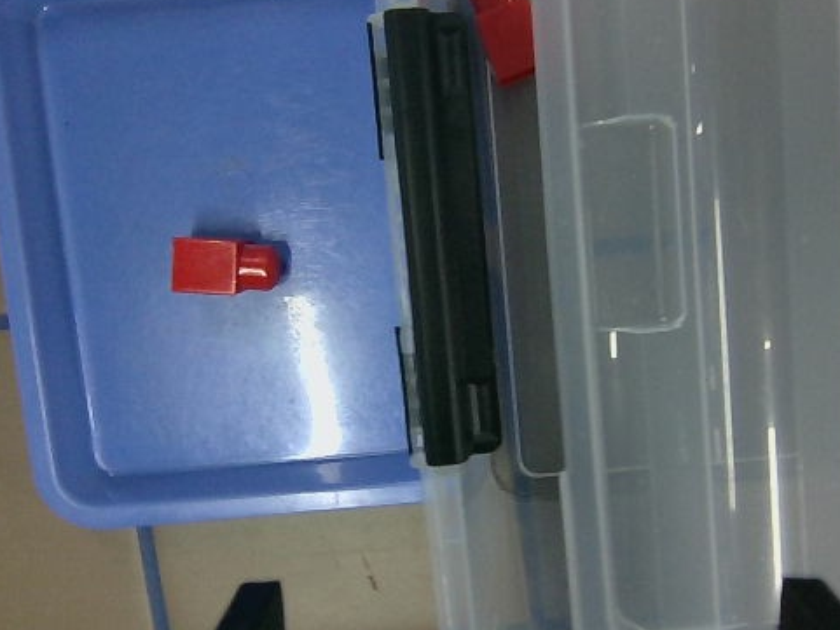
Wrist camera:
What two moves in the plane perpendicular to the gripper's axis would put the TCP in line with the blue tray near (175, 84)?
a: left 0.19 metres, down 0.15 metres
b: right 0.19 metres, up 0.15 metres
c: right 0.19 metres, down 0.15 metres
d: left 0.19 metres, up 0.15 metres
d
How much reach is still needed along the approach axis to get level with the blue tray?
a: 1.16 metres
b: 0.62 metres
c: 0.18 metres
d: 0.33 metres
d
